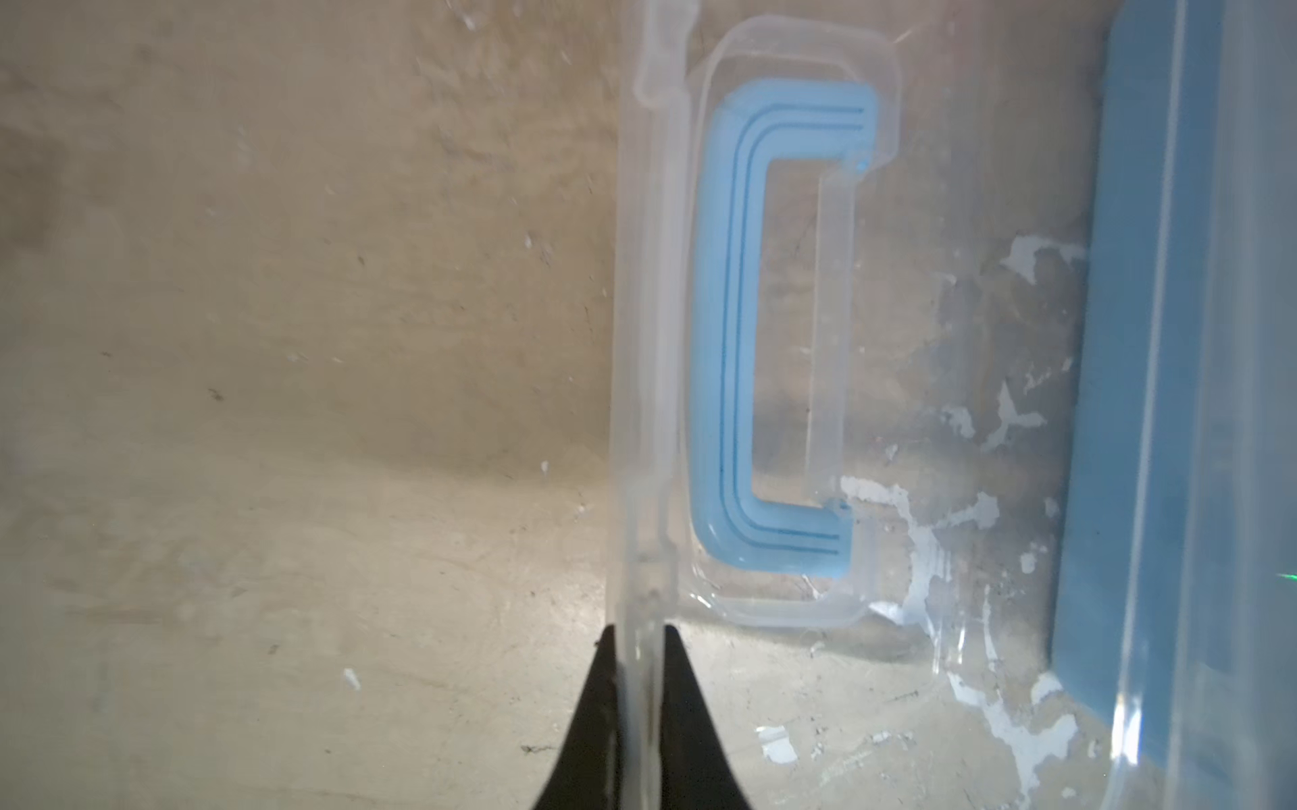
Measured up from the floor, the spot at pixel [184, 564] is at 0.0 cm.
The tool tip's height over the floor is 7.8 cm.
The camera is 17.0 cm above the floor.
